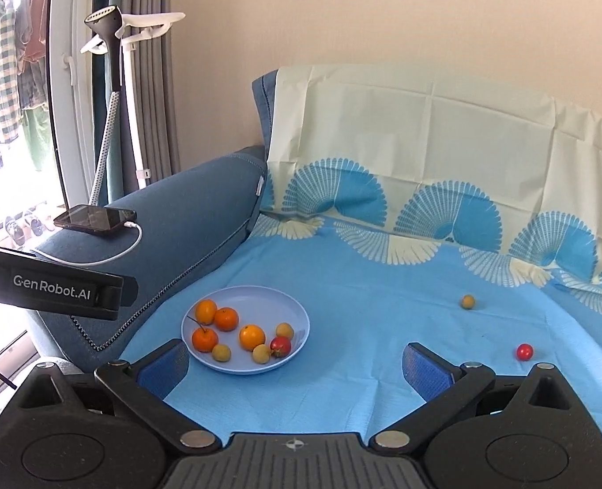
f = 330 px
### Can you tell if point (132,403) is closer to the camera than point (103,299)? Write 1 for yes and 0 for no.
1

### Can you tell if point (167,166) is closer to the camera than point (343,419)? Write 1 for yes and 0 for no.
0

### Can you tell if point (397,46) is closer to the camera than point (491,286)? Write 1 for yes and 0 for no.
0

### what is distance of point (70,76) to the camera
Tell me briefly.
86.9 centimetres from the camera.

